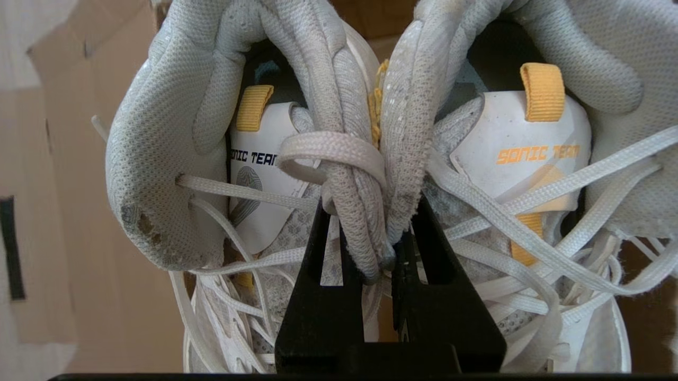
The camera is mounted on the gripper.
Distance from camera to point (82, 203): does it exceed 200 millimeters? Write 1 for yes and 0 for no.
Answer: 1
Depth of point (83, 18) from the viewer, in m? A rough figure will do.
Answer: 0.31
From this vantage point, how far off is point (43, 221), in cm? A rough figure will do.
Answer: 45
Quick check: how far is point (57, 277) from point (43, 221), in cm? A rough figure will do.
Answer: 8
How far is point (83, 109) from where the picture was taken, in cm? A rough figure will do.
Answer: 35
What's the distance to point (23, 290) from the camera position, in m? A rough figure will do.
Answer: 0.47
